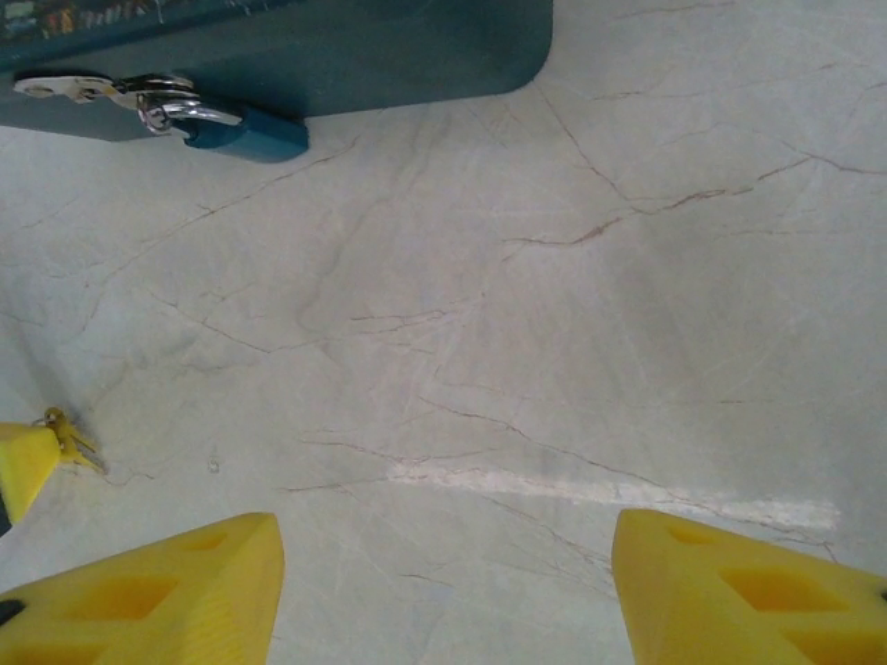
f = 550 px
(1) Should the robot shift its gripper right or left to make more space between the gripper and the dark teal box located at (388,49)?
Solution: right
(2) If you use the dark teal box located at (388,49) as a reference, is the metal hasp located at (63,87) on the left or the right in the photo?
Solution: left
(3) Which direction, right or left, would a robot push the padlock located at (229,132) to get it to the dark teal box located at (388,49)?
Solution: right
